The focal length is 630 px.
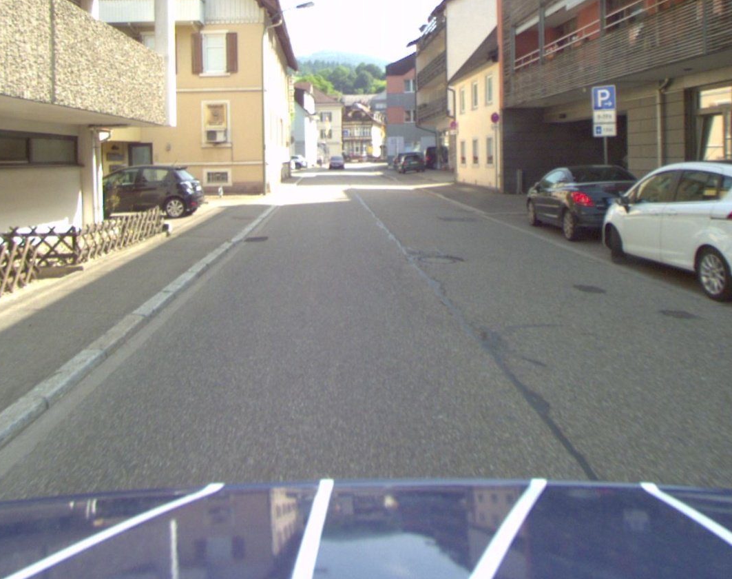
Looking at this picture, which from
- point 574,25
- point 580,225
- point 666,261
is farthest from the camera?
point 574,25

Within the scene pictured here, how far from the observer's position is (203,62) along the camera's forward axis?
25.3 meters

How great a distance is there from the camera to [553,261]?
1082 cm

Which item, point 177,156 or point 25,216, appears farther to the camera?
point 177,156

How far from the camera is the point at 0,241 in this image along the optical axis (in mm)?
9002

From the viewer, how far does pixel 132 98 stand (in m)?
9.61

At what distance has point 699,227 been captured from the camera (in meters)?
7.48

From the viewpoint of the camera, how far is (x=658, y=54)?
42.3 feet

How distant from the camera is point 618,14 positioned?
57.8 feet

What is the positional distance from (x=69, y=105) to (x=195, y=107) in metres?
19.5

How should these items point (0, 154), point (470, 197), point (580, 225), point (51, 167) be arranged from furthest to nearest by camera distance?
point (470, 197)
point (580, 225)
point (51, 167)
point (0, 154)

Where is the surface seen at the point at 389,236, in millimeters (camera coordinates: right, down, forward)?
(448, -1174, 13313)

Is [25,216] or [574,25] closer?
[25,216]

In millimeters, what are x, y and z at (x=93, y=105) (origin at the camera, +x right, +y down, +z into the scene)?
(-3772, -2508, 8077)

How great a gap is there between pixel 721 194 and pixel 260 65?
71.7 feet

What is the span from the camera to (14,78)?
19.8ft

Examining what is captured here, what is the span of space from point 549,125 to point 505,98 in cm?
194

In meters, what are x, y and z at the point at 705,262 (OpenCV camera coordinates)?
(3.88, -0.36, 7.57)

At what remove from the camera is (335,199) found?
24.1 meters

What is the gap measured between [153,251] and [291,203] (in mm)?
11625

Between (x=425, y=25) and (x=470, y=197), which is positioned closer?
(x=470, y=197)

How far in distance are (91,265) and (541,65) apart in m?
15.7

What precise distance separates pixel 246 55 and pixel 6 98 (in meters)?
21.1
